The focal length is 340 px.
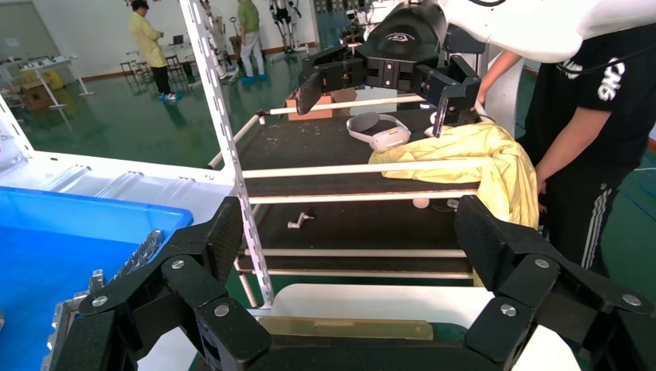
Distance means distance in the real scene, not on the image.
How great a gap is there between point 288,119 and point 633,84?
149.3cm

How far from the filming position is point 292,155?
1.49m

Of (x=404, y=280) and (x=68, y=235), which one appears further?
(x=404, y=280)

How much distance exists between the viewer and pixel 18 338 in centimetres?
39.1

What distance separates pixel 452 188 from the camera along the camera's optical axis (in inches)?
44.80

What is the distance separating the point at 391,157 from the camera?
128.0 centimetres

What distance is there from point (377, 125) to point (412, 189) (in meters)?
0.56

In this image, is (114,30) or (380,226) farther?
(114,30)

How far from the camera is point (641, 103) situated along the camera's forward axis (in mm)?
893

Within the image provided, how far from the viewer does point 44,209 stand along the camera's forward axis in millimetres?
513

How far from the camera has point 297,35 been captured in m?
6.15

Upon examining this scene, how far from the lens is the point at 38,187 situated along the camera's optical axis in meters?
0.68

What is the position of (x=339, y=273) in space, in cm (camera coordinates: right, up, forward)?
(4.3, -34.7, 139.6)

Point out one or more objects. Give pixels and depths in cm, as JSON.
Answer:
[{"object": "yellow cloth", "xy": [464, 153], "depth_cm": 114.9}]

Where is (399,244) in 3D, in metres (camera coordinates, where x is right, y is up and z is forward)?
(0.317, -0.247, 1.510)

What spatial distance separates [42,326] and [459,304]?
2.459 ft

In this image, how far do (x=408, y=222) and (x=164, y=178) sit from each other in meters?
1.19

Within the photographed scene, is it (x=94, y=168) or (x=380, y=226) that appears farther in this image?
(x=380, y=226)
